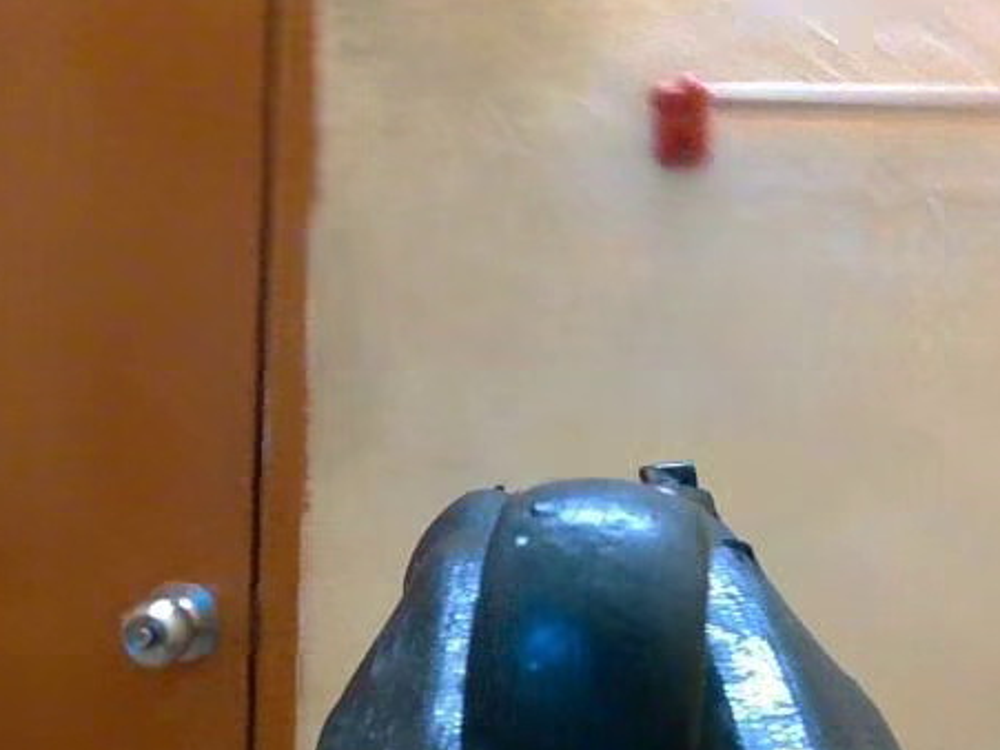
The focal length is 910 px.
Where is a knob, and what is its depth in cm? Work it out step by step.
Location: (165, 626)
Opposite edges: (123, 625), (216, 625)
Size in pixels = 216 - 123 = 93 px
True size ≈ 6.6 cm
Distance from the camera = focal length × true size / size in pixels = 910 × 6.6 / 93 = 64.6 cm
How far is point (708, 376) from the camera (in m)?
0.62
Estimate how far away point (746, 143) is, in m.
0.61
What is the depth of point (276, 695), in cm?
67.1
